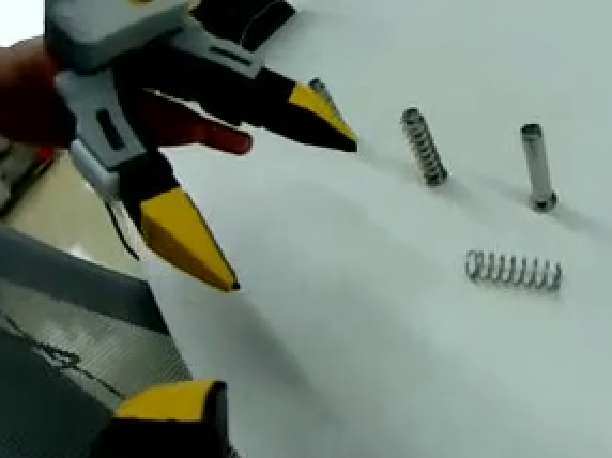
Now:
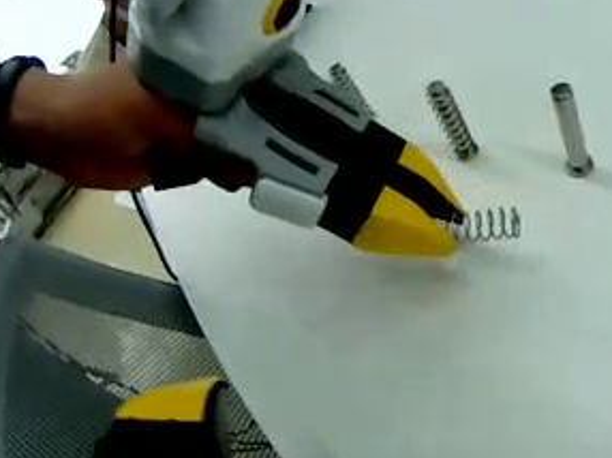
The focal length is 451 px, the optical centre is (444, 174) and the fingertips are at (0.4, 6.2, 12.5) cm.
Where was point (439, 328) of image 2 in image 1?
[407, 344]
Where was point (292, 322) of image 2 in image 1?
[259, 327]
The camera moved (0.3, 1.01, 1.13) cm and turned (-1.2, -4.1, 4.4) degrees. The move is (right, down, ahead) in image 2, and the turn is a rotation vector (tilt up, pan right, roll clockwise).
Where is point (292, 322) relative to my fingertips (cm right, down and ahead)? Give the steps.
Match in image 1: (259, 327)
Lens distortion: too large to triangulate
Estimated depth ≈ 26.0 cm
Right of the camera ≈ -9.5 cm
Down from the camera ≈ 9.2 cm
Offset = (right, down, depth) - fingertips = (-9.5, 9.2, 26.0) - (0.4, 6.2, 12.5) = (-9.9, 3.0, 13.5) cm
Between the fingers? no
